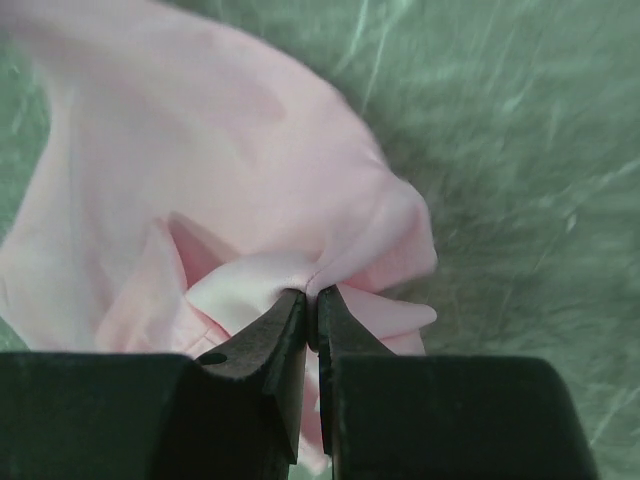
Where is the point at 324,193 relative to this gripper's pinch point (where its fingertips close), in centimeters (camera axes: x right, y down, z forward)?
(0.3, -4.9, 12.4)

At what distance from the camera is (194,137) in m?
0.331

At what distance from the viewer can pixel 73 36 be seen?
356 millimetres

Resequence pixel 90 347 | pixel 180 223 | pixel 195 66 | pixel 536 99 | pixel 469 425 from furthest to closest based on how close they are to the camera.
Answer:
1. pixel 90 347
2. pixel 180 223
3. pixel 195 66
4. pixel 536 99
5. pixel 469 425

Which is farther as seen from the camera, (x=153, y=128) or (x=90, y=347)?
(x=90, y=347)

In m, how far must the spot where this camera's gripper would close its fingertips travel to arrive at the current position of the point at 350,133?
0.154

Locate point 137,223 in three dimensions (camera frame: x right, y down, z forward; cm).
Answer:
(-17.7, -1.4, 36.4)

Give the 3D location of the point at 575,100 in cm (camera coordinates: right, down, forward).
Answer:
(15.0, -8.3, 23.6)

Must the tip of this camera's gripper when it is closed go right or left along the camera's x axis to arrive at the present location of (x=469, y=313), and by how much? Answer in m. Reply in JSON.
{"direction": "right", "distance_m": 0.103}

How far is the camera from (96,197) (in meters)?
0.381

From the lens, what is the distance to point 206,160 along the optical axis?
1.084ft

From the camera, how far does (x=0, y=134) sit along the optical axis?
43.1 cm

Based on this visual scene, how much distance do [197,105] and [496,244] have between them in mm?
255

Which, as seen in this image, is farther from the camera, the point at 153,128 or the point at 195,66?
the point at 153,128

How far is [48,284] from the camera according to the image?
1.349 ft

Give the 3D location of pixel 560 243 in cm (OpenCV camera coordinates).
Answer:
(14.7, 0.3, 24.7)

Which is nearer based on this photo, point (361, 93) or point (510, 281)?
point (510, 281)

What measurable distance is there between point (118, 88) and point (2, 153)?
0.642 ft

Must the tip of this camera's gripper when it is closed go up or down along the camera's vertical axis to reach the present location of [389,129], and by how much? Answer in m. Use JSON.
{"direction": "up", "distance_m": 0.095}

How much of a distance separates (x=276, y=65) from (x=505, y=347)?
259 millimetres

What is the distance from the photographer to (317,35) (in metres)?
0.289

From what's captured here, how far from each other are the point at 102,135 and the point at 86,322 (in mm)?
187

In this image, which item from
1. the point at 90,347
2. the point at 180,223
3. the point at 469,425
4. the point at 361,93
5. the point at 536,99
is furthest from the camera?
the point at 90,347

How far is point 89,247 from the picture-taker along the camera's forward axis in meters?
0.388

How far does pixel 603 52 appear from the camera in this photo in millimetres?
228

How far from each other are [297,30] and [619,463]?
0.368 metres

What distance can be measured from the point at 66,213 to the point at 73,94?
0.117 metres
